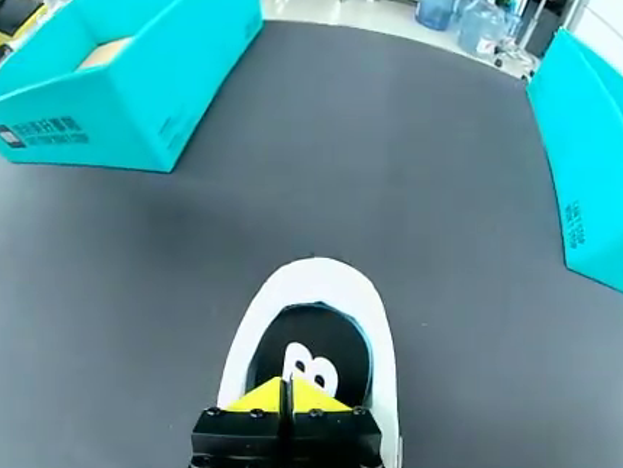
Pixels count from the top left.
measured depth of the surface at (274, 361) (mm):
131
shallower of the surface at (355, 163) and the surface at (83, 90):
surface at (83, 90)
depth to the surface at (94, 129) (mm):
219
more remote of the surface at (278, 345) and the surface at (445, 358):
surface at (445, 358)
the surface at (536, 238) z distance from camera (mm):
254
